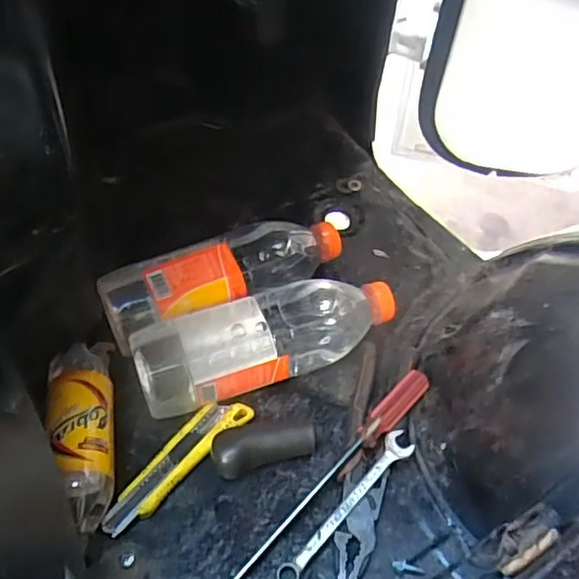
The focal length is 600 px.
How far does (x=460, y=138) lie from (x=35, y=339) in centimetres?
56.7

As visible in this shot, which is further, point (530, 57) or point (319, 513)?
point (530, 57)

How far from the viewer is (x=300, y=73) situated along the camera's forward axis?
0.745 m

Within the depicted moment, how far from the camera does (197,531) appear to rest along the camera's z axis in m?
0.491

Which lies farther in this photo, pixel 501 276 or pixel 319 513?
pixel 501 276

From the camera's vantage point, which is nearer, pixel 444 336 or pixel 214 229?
pixel 444 336

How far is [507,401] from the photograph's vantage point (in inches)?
17.97

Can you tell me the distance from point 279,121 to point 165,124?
0.146m

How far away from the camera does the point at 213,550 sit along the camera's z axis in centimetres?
48.0

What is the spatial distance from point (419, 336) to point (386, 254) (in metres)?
0.119

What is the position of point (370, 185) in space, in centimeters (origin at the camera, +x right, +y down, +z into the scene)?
(10.0, -12.9, 75.1)

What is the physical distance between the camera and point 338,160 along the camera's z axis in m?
0.779

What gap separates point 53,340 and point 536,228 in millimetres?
1374

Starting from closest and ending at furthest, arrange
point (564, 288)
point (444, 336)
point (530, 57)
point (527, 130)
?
point (564, 288), point (444, 336), point (530, 57), point (527, 130)

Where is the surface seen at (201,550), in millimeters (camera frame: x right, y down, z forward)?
(-70, 208, 480)

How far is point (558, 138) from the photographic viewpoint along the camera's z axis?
29.78 inches

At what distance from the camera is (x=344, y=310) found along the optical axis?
0.585 meters

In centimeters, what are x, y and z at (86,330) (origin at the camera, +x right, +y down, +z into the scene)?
(-19.6, 3.9, 58.1)

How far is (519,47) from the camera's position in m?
0.681

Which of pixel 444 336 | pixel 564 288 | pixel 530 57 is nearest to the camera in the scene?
pixel 564 288

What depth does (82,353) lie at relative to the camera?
21.89 inches

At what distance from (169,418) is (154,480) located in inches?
2.31

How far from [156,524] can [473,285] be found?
0.391 metres
